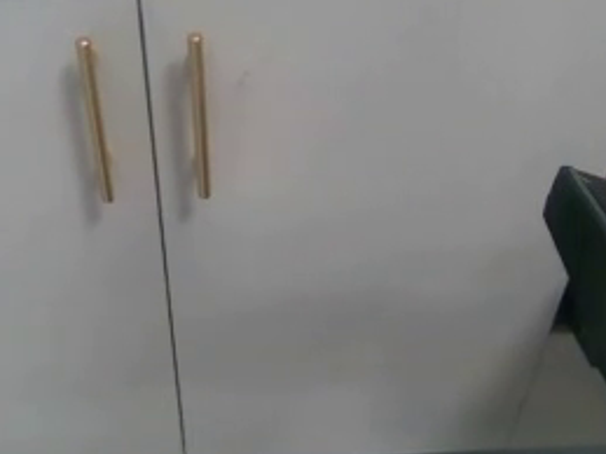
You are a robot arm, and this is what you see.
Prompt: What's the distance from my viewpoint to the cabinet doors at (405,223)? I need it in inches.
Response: 28.5 inches

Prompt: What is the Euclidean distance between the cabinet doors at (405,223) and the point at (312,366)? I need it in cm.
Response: 21.9 centimetres

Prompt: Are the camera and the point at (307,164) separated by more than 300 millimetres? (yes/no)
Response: yes

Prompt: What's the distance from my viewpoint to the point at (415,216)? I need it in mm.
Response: 720 millimetres

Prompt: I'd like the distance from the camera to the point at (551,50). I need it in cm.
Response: 62.3 centimetres

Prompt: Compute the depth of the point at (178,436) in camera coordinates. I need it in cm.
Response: 91.1 centimetres

